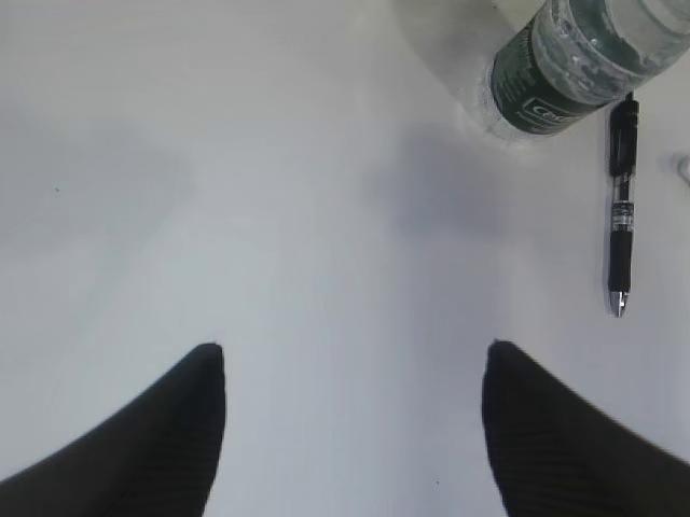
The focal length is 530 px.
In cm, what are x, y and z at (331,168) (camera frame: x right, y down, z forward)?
(-0.8, -4.5, 32.7)

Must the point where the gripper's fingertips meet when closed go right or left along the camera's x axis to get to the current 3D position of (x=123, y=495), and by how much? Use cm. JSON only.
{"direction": "left", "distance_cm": 3.1}

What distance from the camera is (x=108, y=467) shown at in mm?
72

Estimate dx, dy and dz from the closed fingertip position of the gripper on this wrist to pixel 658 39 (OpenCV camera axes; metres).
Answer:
(0.123, -0.113, 0.094)

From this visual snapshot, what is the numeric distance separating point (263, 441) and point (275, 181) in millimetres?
153

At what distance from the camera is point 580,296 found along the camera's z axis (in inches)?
13.31

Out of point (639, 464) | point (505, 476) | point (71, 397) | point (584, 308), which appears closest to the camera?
point (639, 464)

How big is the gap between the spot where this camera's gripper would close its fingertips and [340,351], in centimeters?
20.1

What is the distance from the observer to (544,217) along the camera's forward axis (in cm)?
34.0

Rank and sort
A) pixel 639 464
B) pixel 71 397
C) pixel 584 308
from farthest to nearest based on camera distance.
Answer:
pixel 584 308
pixel 71 397
pixel 639 464

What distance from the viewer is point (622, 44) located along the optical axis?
22.2 cm

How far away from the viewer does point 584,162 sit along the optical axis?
0.345 metres

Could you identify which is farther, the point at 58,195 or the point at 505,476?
the point at 58,195

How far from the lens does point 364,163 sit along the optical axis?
0.329m

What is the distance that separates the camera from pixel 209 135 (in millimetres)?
320

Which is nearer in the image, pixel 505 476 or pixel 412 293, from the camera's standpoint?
pixel 505 476

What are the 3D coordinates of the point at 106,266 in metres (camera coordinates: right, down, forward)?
(-0.138, 0.014, 0.308)

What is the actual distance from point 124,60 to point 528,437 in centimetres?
31.2

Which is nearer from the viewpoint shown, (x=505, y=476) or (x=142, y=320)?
(x=505, y=476)

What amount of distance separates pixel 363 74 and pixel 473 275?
0.143 m

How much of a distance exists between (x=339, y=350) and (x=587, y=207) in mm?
183

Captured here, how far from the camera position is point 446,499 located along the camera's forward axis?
31.9 centimetres

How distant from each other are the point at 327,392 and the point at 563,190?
7.73 inches

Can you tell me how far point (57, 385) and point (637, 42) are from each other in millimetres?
334

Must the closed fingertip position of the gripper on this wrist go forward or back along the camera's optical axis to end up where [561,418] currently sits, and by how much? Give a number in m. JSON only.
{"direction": "back", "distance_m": 0.035}

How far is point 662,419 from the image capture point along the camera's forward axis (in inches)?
13.30

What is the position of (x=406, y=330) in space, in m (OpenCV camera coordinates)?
(0.038, 0.054, 0.324)
